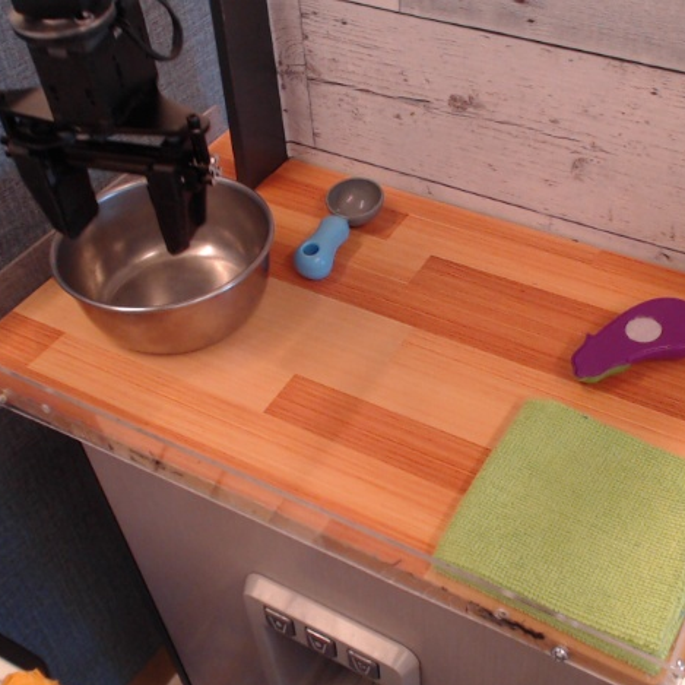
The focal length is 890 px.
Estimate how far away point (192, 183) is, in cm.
39.0
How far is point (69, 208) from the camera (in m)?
0.42
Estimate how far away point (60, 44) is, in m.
0.34
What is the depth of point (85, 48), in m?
0.34
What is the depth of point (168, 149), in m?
0.38
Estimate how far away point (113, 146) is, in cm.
39.3
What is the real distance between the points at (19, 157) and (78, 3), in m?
0.09
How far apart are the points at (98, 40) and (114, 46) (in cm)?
1.2
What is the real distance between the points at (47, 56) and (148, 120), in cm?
4.5
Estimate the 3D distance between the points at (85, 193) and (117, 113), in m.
0.07
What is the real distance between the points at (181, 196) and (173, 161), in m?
0.02
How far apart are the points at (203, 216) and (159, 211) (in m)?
0.03
